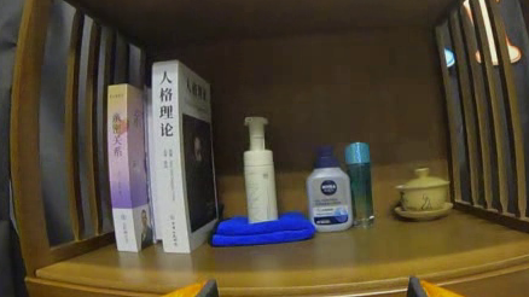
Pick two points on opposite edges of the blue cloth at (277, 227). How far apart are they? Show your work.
Actual span: about 12.8 cm
Endpoints: (214, 234), (312, 224)
Span in the image = sqrt((312 - 214)^2 + (234 - 224)^2) = 99 px
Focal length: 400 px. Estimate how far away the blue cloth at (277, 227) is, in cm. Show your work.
Depth = focal length * actual span / span in the image = 400 * 12.8 / 99 = 51.7 cm
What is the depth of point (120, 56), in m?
0.566
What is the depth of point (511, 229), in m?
0.426
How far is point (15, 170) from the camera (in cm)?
31.5
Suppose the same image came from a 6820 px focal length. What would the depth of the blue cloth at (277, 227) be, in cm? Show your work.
Depth = focal length * actual span / span in the image = 6820 * 12.8 / 99 = 881.8 cm
